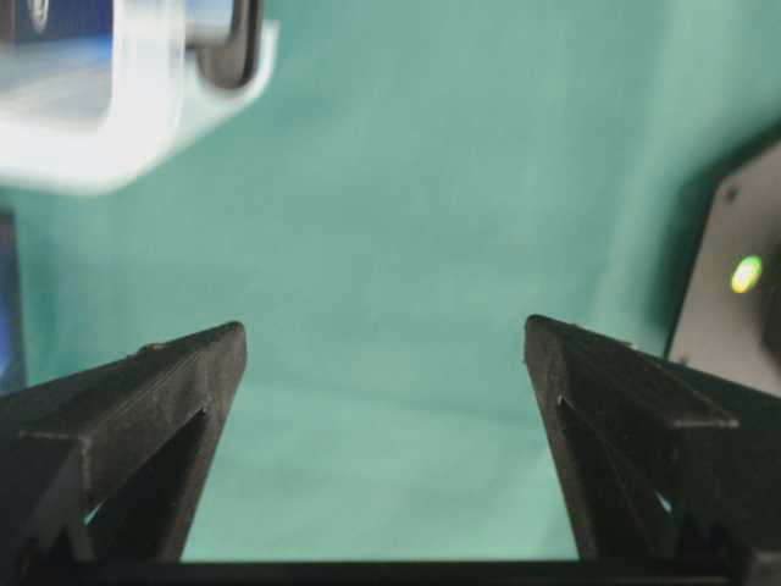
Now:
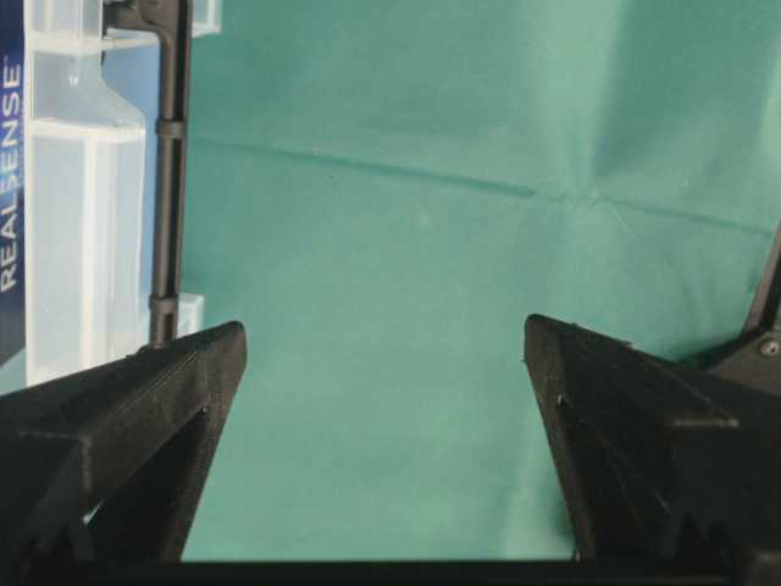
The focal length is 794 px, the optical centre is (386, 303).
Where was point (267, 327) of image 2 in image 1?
[343, 78]
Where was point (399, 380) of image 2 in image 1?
[484, 140]
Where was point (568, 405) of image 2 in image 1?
on the gripper
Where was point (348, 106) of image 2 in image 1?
out of view
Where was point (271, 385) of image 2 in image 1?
[345, 146]
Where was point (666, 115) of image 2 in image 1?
out of view
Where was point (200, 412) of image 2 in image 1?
on the gripper
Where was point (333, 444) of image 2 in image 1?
[410, 216]
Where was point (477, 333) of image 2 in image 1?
[572, 84]
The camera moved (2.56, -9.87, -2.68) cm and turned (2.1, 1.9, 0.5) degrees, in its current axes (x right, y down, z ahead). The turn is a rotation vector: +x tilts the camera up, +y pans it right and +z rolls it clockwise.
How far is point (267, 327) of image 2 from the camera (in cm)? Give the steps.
Match in image 1: (343, 78)
Lens distortion: small
Corrected for the turn = (343, 78) rotated by (-2.1, -1.9, -0.5) degrees = (315, 109)
Disparity in y = 109 - 327 = -218 px
Pixels from centre = 109 - 303 = -194 px
Depth = (focal length * move down - pixels from centre * move ahead) / disparity = (794 * (-9.87) - (-194) * (-2.68)) / (-218) = (-7836.78 - 519.92) / (-218) = -8356.7 / (-218) = 38.3 cm
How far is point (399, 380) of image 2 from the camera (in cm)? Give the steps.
Match in image 1: (484, 140)
Lens distortion: small
Corrected for the turn = (484, 140) rotated by (-2.1, -1.9, -0.5) degrees = (456, 170)
Disparity in y = 170 - 380 = -210 px
Pixels from centre = 170 - 303 = -133 px
Depth = (focal length * move down - pixels from centre * move ahead) / disparity = (794 * (-9.87) - (-133) * (-2.68)) / (-210) = (-7836.78 - 356.44) / (-210) = -8193.22 / (-210) = 39.0 cm
